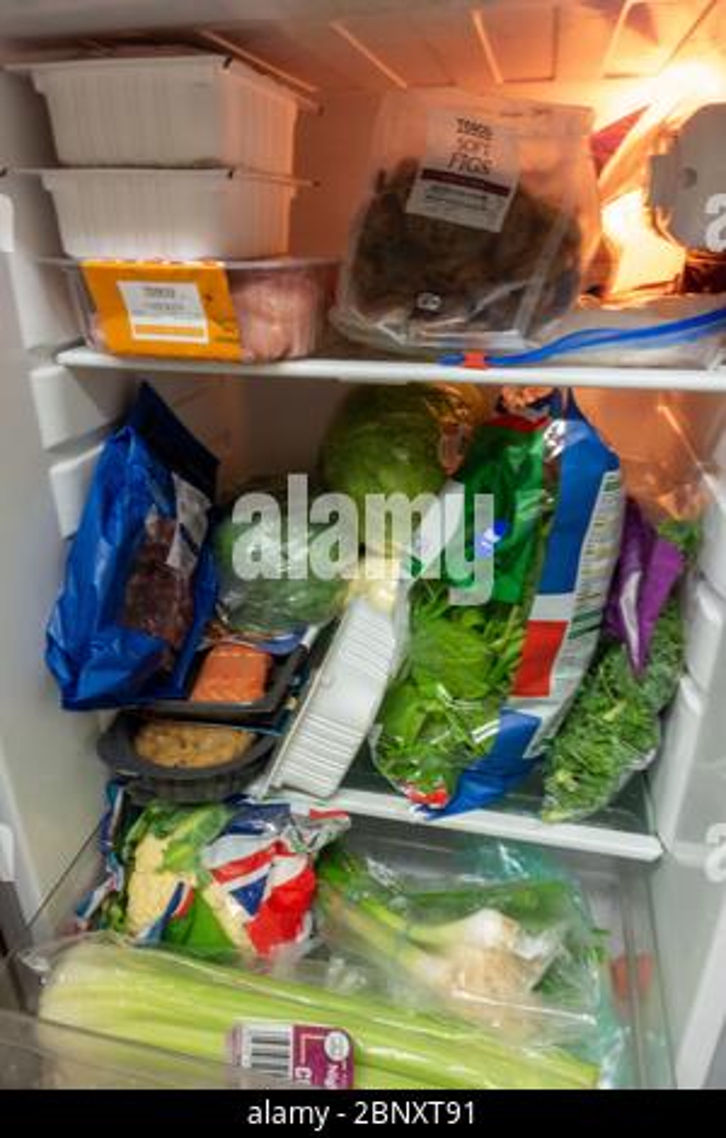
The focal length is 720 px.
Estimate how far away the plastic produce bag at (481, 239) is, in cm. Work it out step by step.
Edge pixels: (349, 234), (599, 232)
True span ≈ 23.9 cm
Span in pixels = sqrt((599 - 349)^2 + (234 - 232)^2) = 250 px
Depth = focal length * true span / span in pixels = 720 * 23.9 / 250 = 68.8 cm
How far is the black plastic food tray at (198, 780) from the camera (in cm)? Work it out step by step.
Edge pixels: (96, 747), (265, 767)
True span ≈ 20.6 cm
Span in pixels = sqrt((265 - 96)^2 + (767 - 747)^2) = 170 px
Depth = focal length * true span / span in pixels = 720 * 20.6 / 170 = 87.2 cm
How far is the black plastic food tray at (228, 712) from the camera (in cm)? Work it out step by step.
Edge pixels: (140, 714), (309, 651)
True span ≈ 21.6 cm
Span in pixels = sqrt((309 - 140)^2 + (714 - 651)^2) = 180 px
Depth = focal length * true span / span in pixels = 720 * 21.6 / 180 = 86.4 cm
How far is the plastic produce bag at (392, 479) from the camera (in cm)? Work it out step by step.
Edge pixels: (461, 387), (370, 555)
True span ≈ 23.5 cm
Span in pixels = sqrt((461 - 370)^2 + (555 - 387)^2) = 191 px
Depth = focal length * true span / span in pixels = 720 * 23.5 / 191 = 88.6 cm
